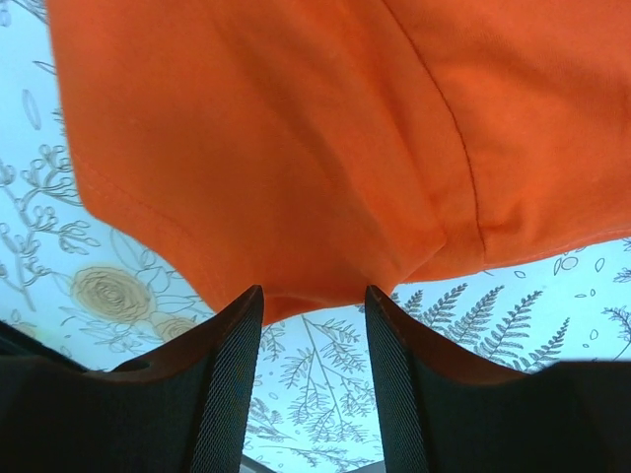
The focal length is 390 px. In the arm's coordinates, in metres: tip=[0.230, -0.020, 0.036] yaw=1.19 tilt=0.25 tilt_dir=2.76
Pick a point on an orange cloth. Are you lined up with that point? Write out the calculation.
Orange cloth: pixel (318, 150)
Spot straight below the gripper: (312, 264)
Offset right in the picture ≈ 0.003 m
Offset up in the picture ≈ 0.047 m
Picture right, in the arm's axes = (cos(yaw), sin(yaw)) = (cos(1.19), sin(1.19)) = (0.372, 0.928)
Picture up, in the arm's axes = (-sin(yaw), cos(yaw)) = (-0.928, 0.372)
Move = offset right × picture right + offset up × picture up = 0.003 × (0.372, 0.928) + 0.047 × (-0.928, 0.372) = (-0.043, 0.020) m
Target = tip + move = (0.230, -0.020) + (-0.043, 0.020) = (0.187, 0.000) m
Distance to move = √((-0.043)² + 0.020²) = 0.047 m
Lined up (within 0.02 m)? 0.047 ≥ 0.02, so no
